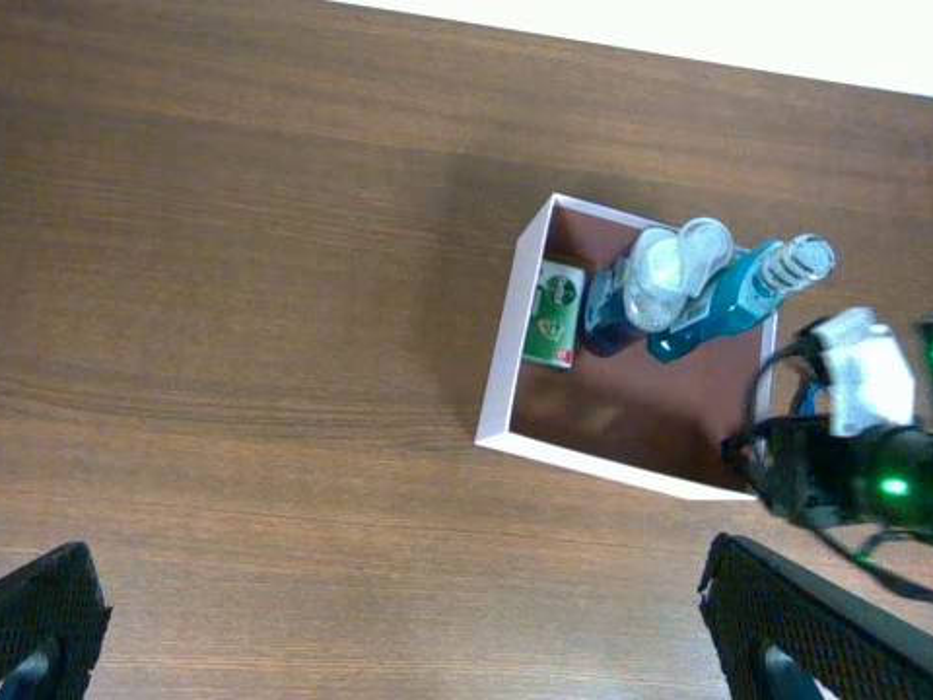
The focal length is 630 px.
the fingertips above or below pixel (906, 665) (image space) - above
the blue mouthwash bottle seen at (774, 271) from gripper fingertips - 408 mm
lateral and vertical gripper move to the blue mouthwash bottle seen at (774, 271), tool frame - right: 238 mm, down: 63 mm
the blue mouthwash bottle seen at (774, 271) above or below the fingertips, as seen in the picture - above
